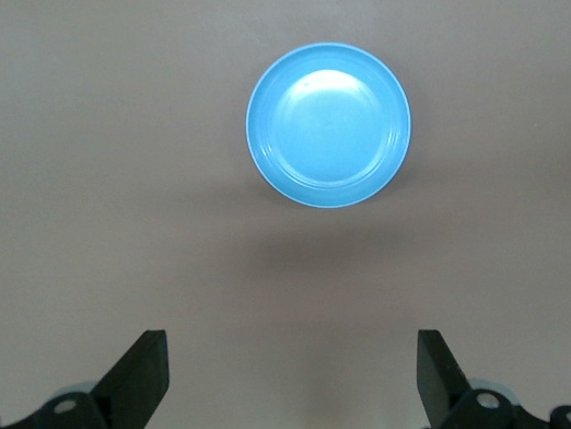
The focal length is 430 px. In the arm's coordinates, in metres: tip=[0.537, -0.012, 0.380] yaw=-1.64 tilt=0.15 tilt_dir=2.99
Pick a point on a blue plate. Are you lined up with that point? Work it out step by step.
Blue plate: pixel (328, 113)
Where the gripper would land: (315, 158)
Gap right in the picture ≈ 0.016 m
Gap up in the picture ≈ 0.055 m
Picture right, in the arm's axes = (cos(yaw), sin(yaw)) = (cos(-1.64), sin(-1.64)) = (-0.069, -0.998)
Picture up, in the arm's axes = (-sin(yaw), cos(yaw)) = (0.998, -0.069)
Move = gap right * picture right + gap up * picture up = 0.016 * (-0.069, -0.998) + 0.055 * (0.998, -0.069) = (0.054, -0.020) m
Target = tip + move = (0.537, -0.012) + (0.054, -0.020) = (0.591, -0.032) m
Length of the move = sqrt(0.054^2 + (-0.020)^2) = 0.058 m
Lined up (within 0.02 m)? 0.058 >= 0.02, so no
